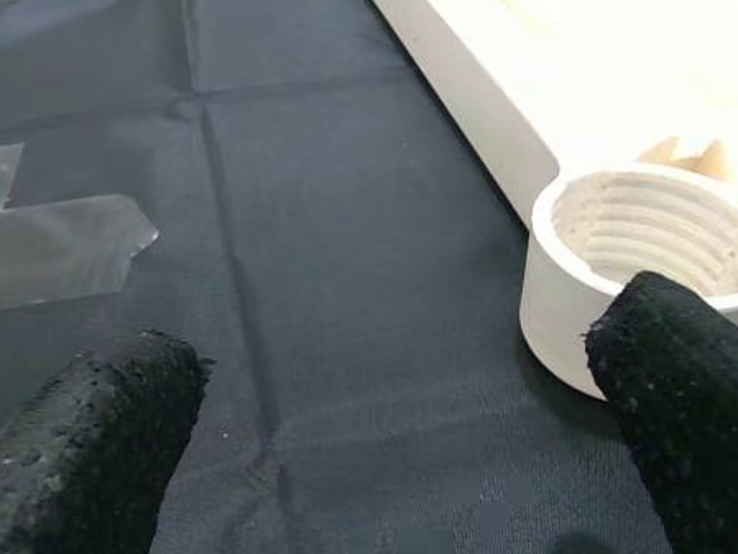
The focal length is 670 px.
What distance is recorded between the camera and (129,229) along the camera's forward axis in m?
0.24

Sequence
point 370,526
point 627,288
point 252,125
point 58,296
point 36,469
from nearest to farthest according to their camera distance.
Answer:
point 36,469 < point 627,288 < point 370,526 < point 58,296 < point 252,125

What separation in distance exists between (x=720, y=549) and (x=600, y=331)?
0.119 feet

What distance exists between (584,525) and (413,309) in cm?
8.1

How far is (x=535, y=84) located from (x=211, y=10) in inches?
9.86

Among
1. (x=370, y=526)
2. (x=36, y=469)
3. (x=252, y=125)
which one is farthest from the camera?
(x=252, y=125)

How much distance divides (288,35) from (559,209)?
25.1 cm

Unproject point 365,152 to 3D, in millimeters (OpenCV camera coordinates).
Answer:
(-1, -52, 282)

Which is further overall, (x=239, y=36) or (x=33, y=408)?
(x=239, y=36)

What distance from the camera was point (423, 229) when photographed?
24.0 cm

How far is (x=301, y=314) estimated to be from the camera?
20.8 centimetres

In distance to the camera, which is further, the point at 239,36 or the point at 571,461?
the point at 239,36

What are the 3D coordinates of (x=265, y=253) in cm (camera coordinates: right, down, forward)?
(-3.6, -0.8, 23.2)

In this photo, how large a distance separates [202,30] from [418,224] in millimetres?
223

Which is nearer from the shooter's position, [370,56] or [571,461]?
[571,461]

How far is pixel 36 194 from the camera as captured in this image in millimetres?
262

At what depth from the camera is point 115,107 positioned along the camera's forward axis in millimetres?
317

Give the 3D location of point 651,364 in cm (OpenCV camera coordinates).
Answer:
(3.6, 1.1, 8.7)

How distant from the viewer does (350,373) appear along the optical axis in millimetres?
189

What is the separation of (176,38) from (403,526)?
31.8cm

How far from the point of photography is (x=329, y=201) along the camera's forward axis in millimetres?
255

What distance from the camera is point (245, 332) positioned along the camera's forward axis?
20.3 centimetres

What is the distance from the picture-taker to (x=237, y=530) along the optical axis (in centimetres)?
15.2
